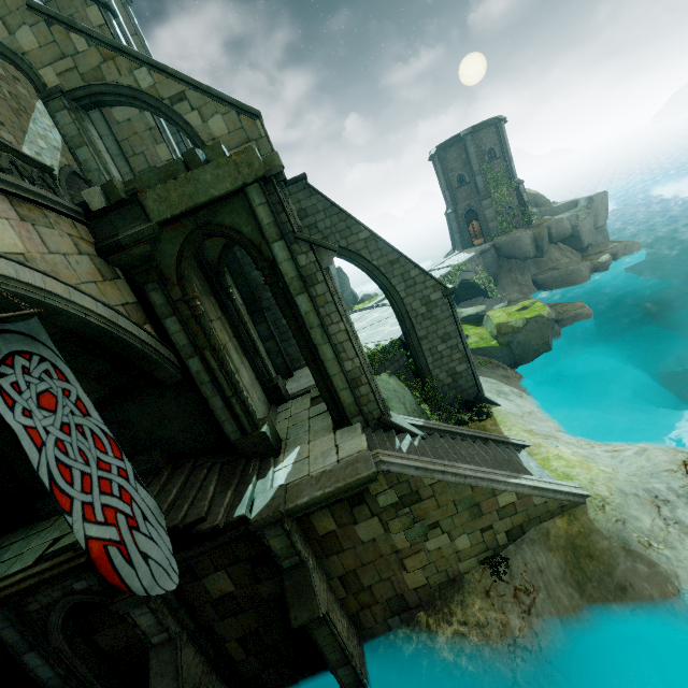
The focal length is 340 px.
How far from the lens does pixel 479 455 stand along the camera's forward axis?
406 inches

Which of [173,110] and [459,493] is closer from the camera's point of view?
[459,493]

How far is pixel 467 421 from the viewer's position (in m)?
13.9

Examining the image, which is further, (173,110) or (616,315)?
(616,315)

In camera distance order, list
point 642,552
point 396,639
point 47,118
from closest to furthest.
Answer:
point 642,552 < point 396,639 < point 47,118

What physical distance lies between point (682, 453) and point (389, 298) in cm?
1049

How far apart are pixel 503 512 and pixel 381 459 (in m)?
3.63

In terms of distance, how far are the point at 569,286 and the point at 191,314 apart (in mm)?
29450

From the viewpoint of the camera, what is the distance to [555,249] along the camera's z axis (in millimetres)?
30812

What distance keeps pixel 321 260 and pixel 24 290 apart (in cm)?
599

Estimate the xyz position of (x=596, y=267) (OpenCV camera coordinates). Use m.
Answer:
(20.53, -6.26, 28.02)

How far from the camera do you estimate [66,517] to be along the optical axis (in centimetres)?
473

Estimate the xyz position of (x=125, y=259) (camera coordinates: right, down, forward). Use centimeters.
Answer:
(-529, -204, 832)

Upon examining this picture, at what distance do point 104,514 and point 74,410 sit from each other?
172 centimetres

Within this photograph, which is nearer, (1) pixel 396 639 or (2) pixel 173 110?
(1) pixel 396 639

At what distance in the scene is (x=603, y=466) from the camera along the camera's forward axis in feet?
34.5

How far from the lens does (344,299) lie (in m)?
32.0

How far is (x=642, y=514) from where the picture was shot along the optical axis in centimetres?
876

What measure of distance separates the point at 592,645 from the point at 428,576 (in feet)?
12.2

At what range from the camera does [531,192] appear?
118ft

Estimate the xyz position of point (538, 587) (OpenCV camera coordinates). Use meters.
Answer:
(4.83, 6.06, 8.55)

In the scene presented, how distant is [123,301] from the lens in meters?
8.57

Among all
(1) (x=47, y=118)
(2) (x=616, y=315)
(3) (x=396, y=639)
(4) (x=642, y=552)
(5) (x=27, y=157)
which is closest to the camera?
(5) (x=27, y=157)
